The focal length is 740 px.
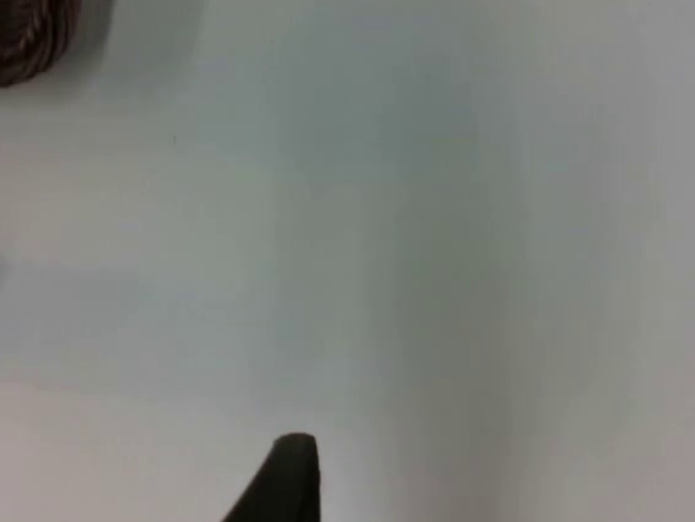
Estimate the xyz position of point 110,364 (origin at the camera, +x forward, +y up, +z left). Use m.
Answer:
(0.368, -0.051, 0.117)

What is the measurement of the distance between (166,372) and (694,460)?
0.844 ft

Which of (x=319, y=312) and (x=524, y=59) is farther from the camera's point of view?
(x=524, y=59)

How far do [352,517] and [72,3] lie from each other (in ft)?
0.891

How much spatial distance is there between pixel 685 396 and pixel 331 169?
20.7 cm

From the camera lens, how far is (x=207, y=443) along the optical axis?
1.180ft

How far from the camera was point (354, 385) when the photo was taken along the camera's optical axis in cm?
36.4

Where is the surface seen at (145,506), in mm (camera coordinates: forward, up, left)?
(355, -117, 96)

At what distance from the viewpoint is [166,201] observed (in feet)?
1.258

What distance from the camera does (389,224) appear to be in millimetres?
379

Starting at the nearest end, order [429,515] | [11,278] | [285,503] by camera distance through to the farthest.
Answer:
[285,503], [429,515], [11,278]

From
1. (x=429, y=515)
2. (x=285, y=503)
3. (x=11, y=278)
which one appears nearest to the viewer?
(x=285, y=503)

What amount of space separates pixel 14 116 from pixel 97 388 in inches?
5.86

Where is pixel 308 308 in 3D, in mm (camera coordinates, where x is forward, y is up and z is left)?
(371, -24, 20)

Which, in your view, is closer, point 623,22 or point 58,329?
point 58,329

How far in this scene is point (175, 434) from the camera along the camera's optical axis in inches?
14.20

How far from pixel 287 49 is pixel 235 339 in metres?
0.156

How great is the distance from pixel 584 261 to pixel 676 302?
4.8 cm

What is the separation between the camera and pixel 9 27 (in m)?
0.388

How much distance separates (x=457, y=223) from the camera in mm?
379

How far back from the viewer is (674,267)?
0.372 metres

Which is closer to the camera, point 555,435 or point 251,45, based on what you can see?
point 555,435

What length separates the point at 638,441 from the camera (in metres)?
0.356
